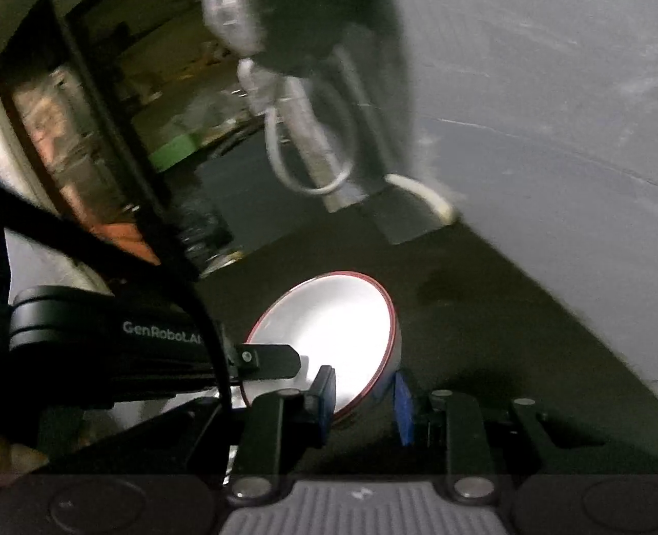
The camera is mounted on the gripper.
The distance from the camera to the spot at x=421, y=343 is 33.2 cm.
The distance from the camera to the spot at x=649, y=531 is 2.9 cm.
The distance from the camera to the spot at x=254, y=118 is 196.5 cm.
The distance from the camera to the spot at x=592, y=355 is 23.2 cm.
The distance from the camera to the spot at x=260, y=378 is 17.0 cm.
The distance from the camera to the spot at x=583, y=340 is 24.7 cm.
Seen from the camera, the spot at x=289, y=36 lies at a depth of 40.9 cm.
